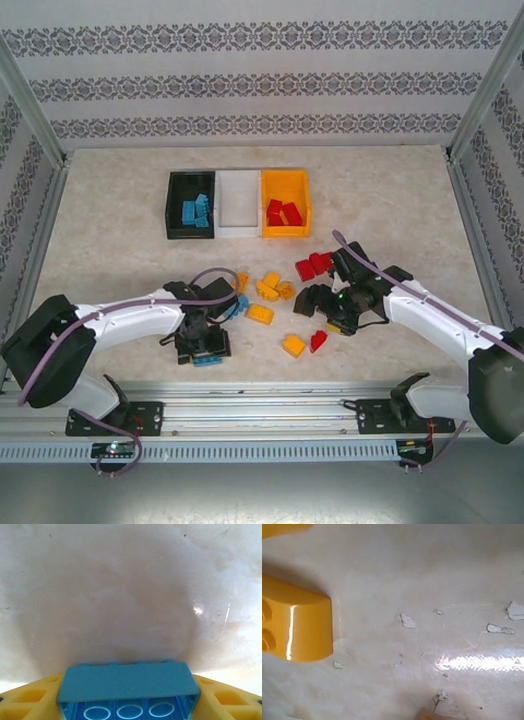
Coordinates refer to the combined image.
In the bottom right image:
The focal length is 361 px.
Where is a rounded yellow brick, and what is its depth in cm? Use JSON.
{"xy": [279, 614], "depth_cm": 16.4}
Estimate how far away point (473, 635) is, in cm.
14.0
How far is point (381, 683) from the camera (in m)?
0.177
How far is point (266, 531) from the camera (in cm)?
13.6
